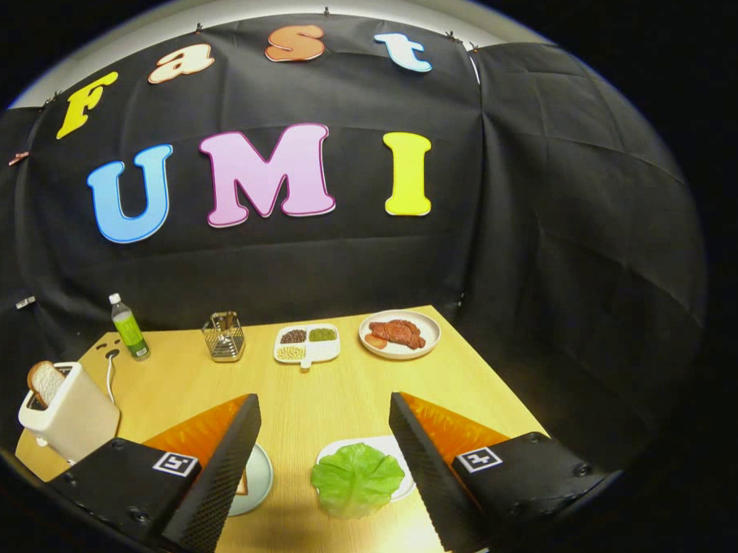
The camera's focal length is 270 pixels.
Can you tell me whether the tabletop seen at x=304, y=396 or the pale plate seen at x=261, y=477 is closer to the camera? the pale plate
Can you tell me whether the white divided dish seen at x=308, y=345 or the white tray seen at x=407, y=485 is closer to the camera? the white tray
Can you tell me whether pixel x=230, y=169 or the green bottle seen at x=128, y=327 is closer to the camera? the green bottle seen at x=128, y=327
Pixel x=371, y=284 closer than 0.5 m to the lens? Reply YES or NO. NO
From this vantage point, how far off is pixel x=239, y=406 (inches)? 4.3 in
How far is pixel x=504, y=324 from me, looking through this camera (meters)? 0.839 m
